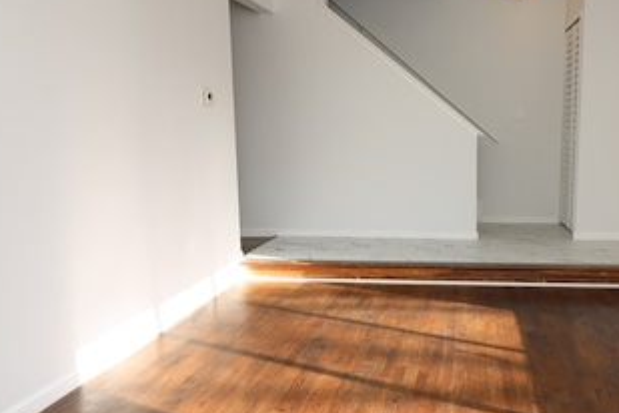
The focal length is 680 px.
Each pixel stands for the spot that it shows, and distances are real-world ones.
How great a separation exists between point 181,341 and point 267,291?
119 cm

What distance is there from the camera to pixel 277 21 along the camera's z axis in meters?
6.19

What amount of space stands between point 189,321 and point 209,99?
1.51 meters

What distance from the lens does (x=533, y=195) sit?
690 centimetres

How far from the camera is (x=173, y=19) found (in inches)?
165

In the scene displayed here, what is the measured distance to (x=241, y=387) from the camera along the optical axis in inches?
121

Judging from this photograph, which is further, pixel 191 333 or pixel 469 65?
pixel 469 65

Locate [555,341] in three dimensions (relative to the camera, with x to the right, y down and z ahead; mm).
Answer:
(1320, 725, 3452)

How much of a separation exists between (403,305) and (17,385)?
2.31m

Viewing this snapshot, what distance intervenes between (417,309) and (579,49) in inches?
119

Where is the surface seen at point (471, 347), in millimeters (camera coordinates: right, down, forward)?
(850, 739, 3430)

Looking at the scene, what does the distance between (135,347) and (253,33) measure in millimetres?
3456

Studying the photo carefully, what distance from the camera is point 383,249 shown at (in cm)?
554

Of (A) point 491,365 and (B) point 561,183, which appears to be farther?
(B) point 561,183

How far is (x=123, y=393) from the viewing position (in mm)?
3070

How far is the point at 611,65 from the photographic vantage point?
215 inches

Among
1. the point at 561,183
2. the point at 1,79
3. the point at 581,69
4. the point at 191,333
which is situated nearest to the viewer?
the point at 1,79

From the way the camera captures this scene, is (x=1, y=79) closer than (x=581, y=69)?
Yes

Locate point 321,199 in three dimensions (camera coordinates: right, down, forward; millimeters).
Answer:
(132, -59, 6287)

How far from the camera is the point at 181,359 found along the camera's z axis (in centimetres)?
349

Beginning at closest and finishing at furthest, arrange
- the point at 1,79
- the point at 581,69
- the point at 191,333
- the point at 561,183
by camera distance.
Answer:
the point at 1,79, the point at 191,333, the point at 581,69, the point at 561,183

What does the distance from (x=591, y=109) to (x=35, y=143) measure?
436 cm

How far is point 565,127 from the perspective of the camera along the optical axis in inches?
263
